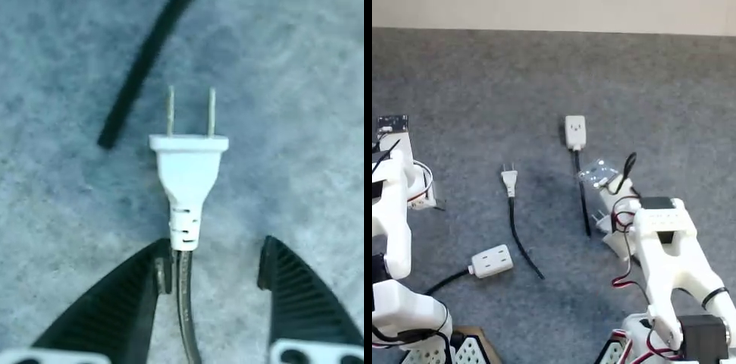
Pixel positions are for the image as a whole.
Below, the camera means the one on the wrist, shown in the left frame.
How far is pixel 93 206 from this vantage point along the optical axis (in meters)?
0.121

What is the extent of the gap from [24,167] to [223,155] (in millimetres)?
66

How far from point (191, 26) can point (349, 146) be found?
0.065 m

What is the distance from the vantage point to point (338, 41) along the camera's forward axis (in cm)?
10.4

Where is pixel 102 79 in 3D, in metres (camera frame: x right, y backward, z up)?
(-0.024, -0.108, 0.032)

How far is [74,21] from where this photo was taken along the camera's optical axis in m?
0.102

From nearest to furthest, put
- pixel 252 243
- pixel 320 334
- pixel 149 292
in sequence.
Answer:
pixel 320 334 → pixel 149 292 → pixel 252 243

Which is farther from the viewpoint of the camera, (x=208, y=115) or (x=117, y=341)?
(x=208, y=115)

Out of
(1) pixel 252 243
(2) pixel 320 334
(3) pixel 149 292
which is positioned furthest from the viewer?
(1) pixel 252 243

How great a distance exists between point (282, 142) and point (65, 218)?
0.080 metres

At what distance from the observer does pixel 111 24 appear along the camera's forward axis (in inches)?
4.04

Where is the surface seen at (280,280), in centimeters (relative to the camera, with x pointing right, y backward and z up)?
(2.9, -9.9, -2.9)

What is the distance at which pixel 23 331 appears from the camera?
0.137 m

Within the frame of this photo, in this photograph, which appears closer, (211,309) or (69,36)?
(69,36)

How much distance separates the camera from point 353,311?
0.456 feet

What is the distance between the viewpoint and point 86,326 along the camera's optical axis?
84mm

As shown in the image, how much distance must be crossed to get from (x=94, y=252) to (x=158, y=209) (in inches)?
1.14

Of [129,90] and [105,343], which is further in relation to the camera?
[129,90]

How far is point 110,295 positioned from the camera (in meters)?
0.094

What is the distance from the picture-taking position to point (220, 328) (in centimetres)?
14.0

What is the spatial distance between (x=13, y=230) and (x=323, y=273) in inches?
4.57

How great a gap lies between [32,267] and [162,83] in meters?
0.082

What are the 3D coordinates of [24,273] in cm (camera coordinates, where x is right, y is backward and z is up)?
(-5.8, -12.9, -3.4)
